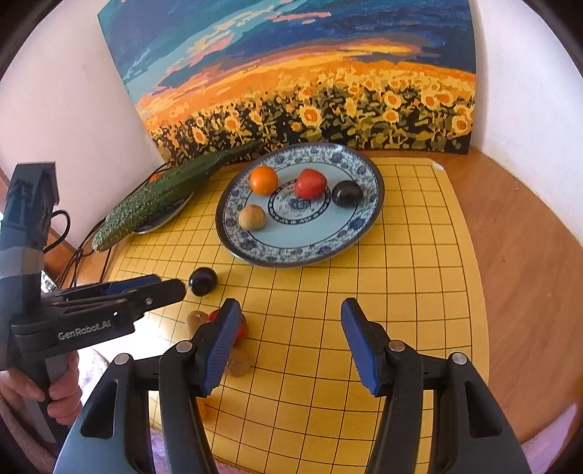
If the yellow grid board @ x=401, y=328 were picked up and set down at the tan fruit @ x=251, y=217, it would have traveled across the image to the left.
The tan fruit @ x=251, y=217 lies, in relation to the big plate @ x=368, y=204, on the left side of it in the image.
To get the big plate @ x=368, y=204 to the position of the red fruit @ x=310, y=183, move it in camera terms 5 centimeters left, 2 centimeters up and 1 centimeter forward.
